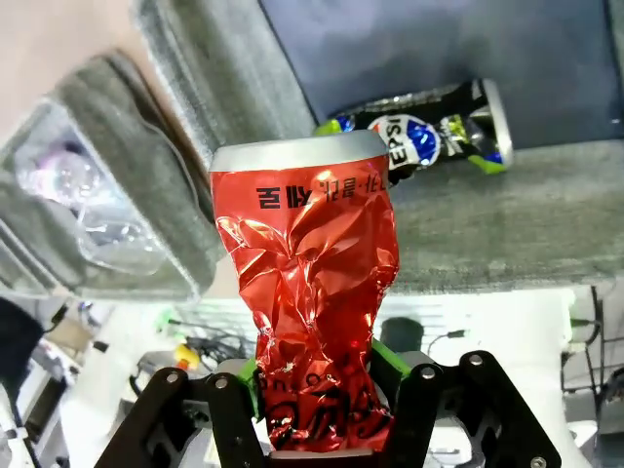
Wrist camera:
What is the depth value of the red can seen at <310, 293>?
approximately 0.099 m
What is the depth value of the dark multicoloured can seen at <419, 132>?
approximately 0.173 m
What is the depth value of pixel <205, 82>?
approximately 0.181 m
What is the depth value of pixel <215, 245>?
approximately 0.317 m
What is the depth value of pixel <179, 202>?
approximately 0.284 m
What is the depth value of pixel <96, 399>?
approximately 0.599 m
